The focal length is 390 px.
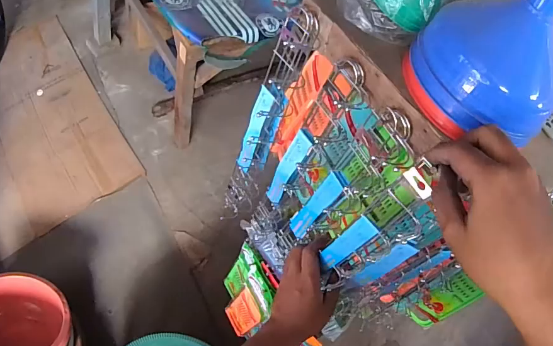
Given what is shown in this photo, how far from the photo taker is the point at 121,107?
1.653 metres

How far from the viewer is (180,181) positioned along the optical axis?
5.139ft

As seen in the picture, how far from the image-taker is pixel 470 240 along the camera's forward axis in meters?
0.232

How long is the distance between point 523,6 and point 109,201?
1.452 meters

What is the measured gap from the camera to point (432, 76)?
29.5cm

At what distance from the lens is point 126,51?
178.6 cm

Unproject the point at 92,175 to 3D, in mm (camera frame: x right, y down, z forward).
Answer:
(-733, 9, 1424)

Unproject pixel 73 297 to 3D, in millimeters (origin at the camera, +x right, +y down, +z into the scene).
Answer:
(-733, 432, 1197)

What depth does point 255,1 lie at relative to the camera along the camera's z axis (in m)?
1.373

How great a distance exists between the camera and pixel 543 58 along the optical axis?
0.847 ft

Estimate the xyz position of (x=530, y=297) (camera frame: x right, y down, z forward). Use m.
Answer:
(0.166, 0.083, 0.207)

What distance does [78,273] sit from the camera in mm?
1245

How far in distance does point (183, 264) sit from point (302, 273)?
0.982m

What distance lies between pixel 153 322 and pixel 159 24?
47.89 inches

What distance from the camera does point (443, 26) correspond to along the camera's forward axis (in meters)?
0.290
